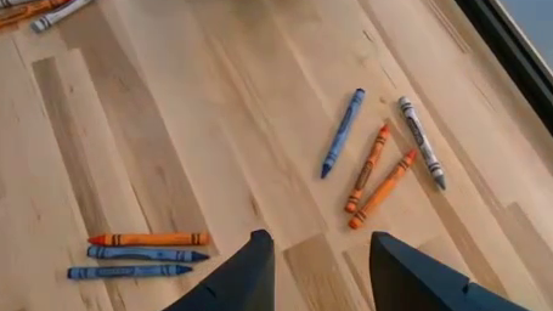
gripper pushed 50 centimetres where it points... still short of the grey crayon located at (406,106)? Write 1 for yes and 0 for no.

0

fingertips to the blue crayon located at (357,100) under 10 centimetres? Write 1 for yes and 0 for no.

0

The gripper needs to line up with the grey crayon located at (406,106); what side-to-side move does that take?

9.5 centimetres to the right or so.

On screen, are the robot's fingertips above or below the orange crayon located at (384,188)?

The robot's fingertips appear below the orange crayon located at (384,188) in the picture.

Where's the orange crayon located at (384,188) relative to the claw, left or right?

The orange crayon located at (384,188)? right.

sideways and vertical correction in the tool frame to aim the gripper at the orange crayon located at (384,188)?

Move the gripper 6.8 centimetres to the right and 6.7 centimetres down.

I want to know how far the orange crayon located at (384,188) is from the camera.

About 33.2 centimetres.

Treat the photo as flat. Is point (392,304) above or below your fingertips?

In the photo, point (392,304) is below the fingertips.

